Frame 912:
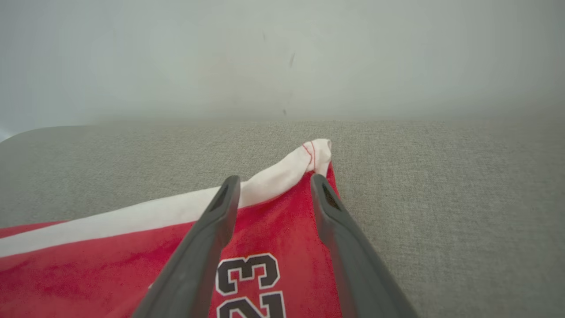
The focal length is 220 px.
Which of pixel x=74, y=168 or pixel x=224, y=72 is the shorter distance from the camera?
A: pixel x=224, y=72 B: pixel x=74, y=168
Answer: B
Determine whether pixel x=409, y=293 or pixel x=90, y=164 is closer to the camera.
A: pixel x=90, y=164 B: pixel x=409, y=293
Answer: B
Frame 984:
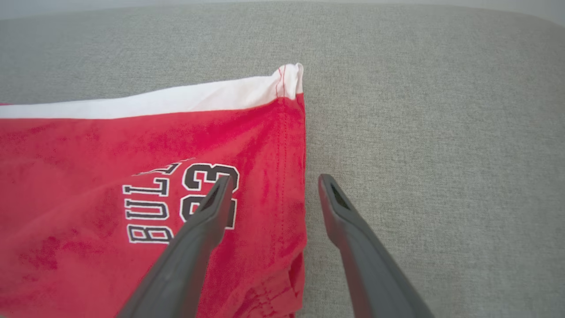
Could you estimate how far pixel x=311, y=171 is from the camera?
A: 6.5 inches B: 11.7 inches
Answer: A
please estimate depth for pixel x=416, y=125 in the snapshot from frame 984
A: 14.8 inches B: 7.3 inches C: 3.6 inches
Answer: B
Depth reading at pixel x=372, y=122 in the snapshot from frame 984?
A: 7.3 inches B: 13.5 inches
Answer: A
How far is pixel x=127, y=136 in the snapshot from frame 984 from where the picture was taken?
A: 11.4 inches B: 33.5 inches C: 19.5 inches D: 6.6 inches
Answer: D
